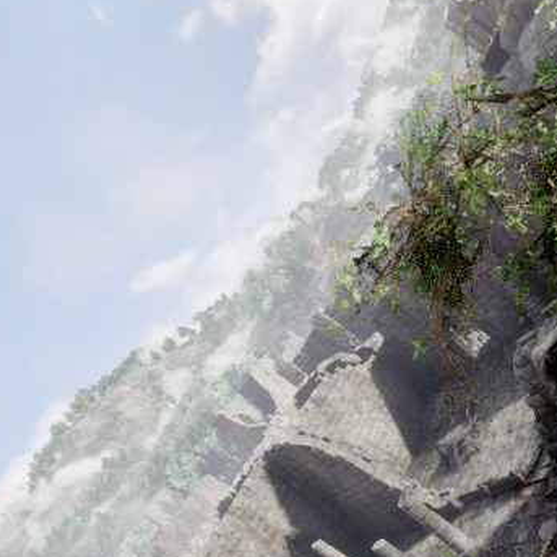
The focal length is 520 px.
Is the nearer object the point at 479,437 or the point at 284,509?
the point at 479,437

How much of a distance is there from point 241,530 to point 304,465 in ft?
13.0

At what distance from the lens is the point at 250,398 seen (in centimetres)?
5216

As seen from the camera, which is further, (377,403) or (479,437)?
(377,403)

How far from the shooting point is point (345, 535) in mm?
23065

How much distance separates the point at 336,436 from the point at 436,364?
6929 mm

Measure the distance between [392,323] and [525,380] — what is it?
15028 mm

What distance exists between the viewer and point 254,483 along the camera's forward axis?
2340 centimetres

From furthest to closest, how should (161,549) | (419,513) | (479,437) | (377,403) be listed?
(161,549) > (377,403) > (479,437) > (419,513)

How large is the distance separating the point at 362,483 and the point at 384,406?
8.13 m

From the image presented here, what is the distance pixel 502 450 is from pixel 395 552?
5.72 metres

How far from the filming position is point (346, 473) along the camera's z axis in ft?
67.8

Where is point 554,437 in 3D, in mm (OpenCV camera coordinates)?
(7817, 4526, 13593)

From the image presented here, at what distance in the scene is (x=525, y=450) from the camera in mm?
17082

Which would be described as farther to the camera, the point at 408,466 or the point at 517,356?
the point at 408,466

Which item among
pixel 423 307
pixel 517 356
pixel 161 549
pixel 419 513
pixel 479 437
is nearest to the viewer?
pixel 517 356

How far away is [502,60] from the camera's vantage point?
33.1 metres

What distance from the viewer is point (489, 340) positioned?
25455 millimetres

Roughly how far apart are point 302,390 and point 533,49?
24132 millimetres

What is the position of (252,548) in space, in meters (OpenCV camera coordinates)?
(-1.10, 11.92, 21.62)

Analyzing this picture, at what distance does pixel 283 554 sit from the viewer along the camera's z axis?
21.8 m

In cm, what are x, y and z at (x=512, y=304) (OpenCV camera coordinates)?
(1092, 131, 2330)

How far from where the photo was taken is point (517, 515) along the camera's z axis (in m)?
14.7
